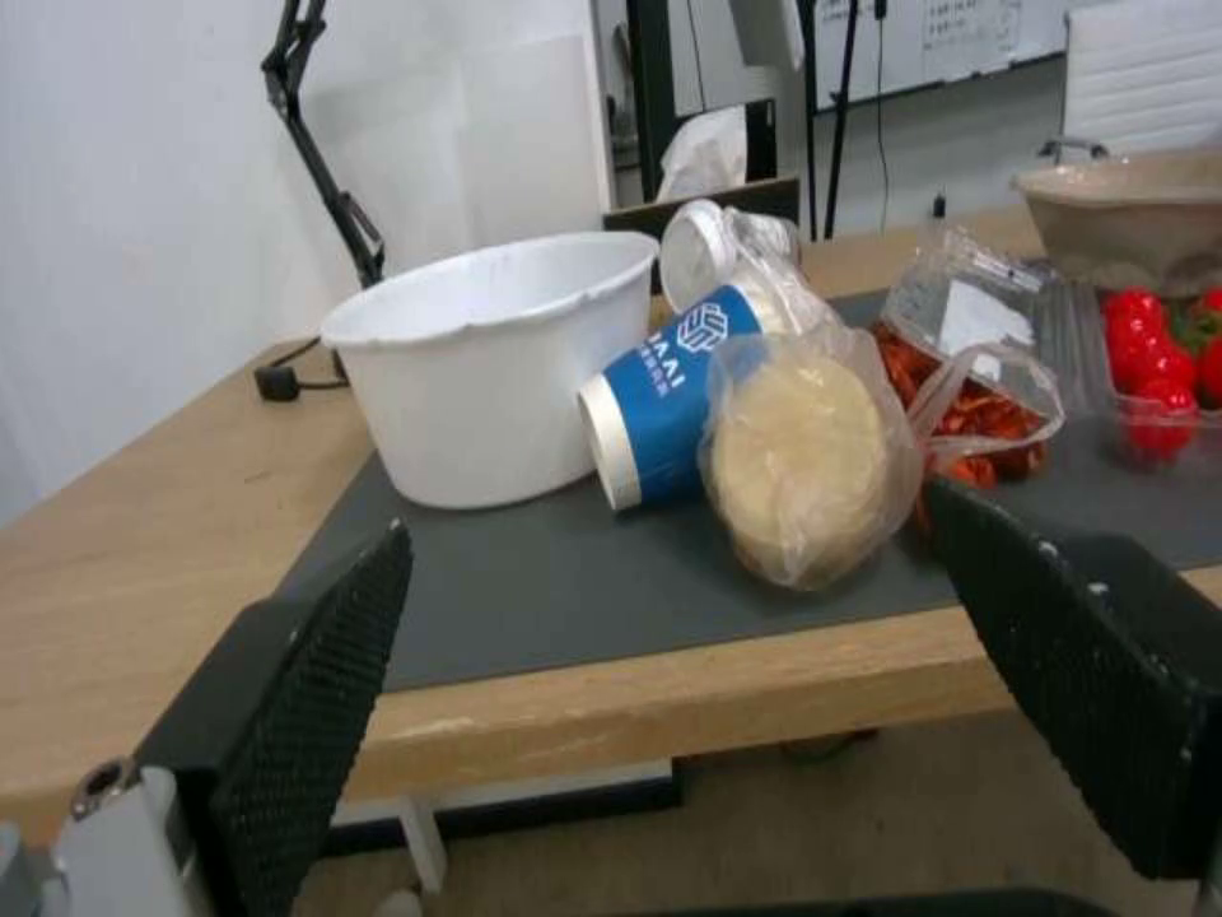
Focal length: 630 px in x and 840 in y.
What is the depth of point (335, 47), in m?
0.756
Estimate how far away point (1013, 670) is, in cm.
9.6
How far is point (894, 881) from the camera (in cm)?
98.6
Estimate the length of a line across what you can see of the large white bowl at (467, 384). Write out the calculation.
True span ≈ 17.9 cm
Edge pixels: (364, 415), (647, 330)
Apparent span = √((647 - 364)² + (415 - 330)²) = 295 px
